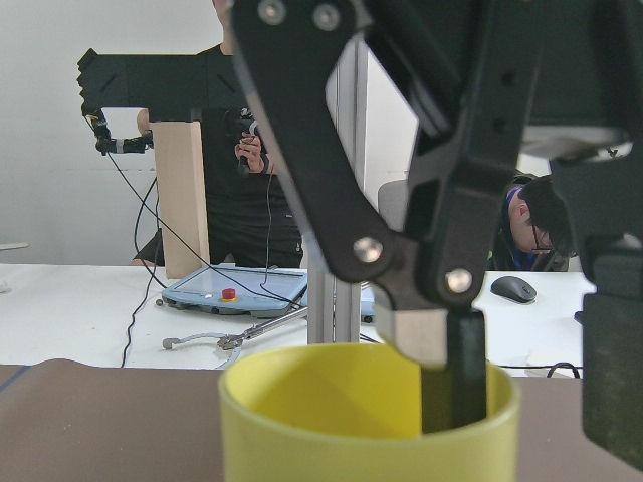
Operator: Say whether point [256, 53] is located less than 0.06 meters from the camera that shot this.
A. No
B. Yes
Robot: A. No
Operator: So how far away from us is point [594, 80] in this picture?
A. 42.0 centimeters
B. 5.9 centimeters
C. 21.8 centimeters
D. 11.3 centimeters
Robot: D. 11.3 centimeters
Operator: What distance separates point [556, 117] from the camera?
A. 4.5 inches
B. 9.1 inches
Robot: A. 4.5 inches
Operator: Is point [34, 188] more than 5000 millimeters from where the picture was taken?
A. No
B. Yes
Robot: A. No
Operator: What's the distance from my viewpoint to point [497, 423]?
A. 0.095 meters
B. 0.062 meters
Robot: A. 0.095 meters
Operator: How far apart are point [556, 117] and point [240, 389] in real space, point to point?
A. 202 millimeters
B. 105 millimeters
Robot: B. 105 millimeters
